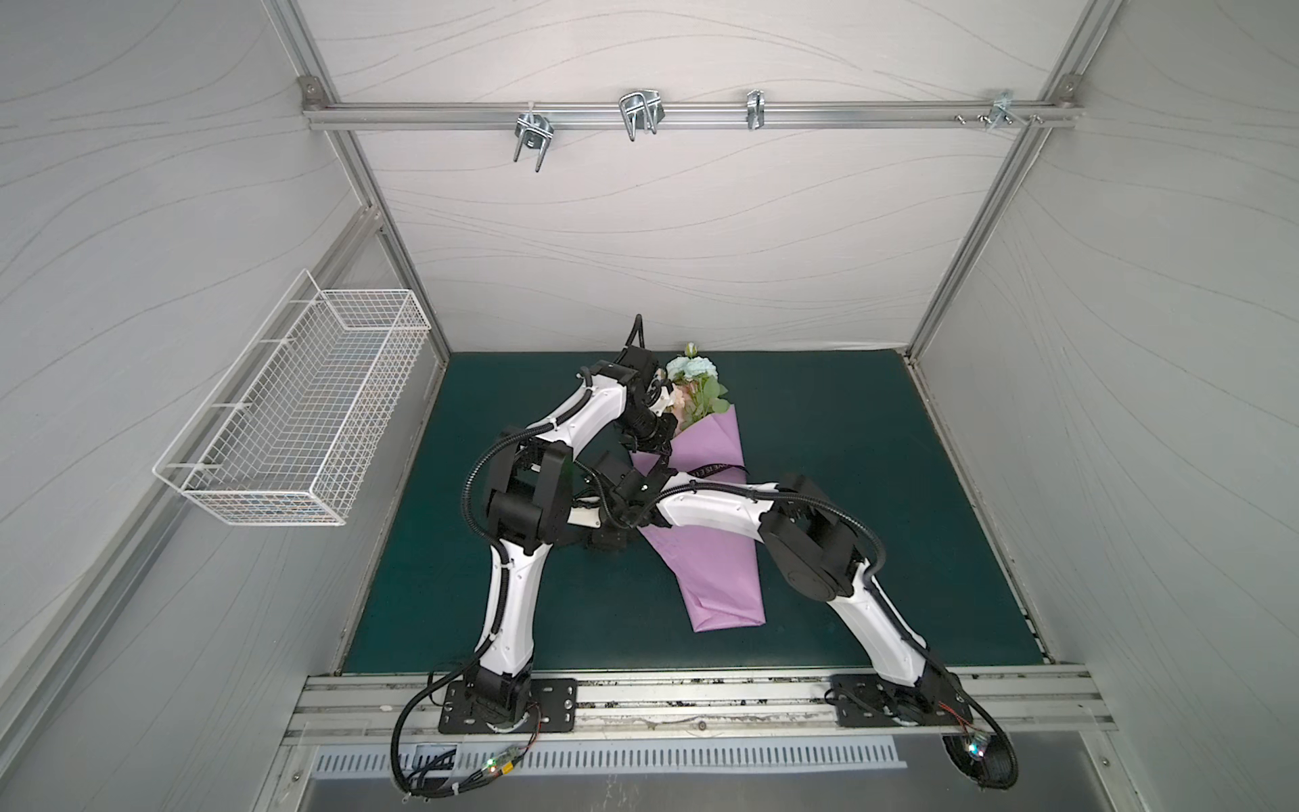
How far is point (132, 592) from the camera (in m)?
0.497
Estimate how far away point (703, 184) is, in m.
0.938
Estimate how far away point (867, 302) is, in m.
1.172
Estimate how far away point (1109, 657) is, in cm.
75.3
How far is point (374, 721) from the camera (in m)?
0.747
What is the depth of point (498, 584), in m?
0.613
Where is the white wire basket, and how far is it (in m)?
(316, 423), 0.706 m
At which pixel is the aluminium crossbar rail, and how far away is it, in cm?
(321, 116), 78.9 cm
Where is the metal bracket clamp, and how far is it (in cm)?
(756, 115), 80.1 cm
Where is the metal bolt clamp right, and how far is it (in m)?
(1000, 106), 0.783 m
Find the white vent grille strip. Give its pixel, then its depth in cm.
(535, 759), 71.2 cm
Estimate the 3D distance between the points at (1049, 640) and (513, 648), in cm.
90.3
